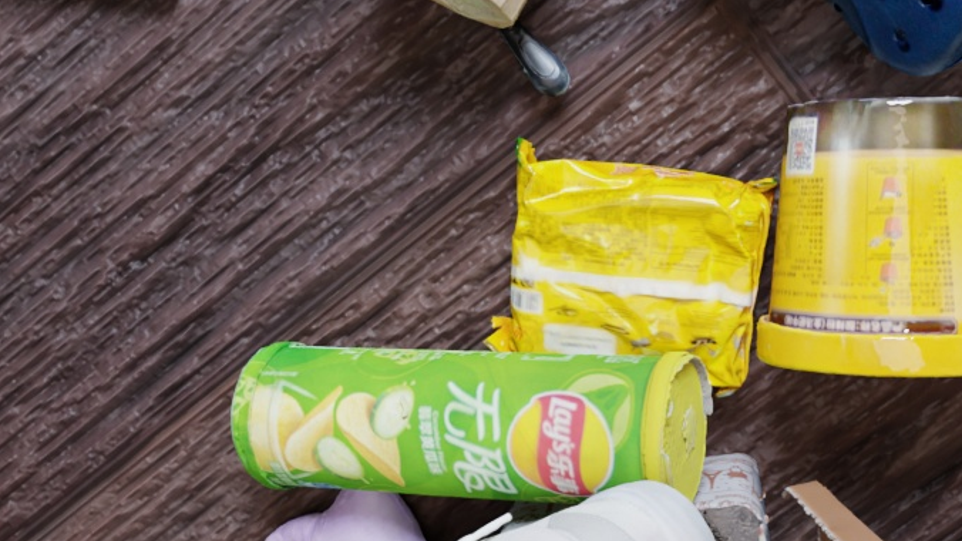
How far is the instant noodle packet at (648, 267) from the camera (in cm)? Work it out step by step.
Endpoints: (511, 243), (760, 282)
True span: about 12.0 cm
Apparent span = sqrt((760 - 511)^2 + (282 - 243)^2) = 252 px
Focal length: about 1310 px
Distance = focal length * true span / apparent span = 1310 * 12.0 / 252 = 62.4 cm
